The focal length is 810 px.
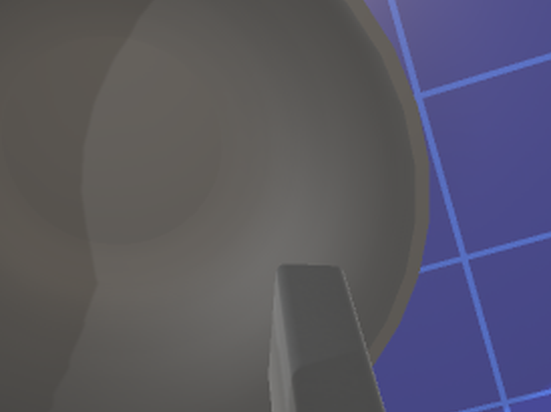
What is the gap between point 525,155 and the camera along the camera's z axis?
0.229 meters

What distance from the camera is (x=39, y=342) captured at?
229 mm

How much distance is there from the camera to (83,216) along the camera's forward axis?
0.228m

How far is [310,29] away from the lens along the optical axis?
19.0 cm

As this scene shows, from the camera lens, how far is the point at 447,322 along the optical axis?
0.250 m

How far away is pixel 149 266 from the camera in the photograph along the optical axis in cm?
23.4

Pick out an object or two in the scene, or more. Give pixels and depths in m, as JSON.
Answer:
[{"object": "bowl", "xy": [87, 155], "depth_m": 0.220}]
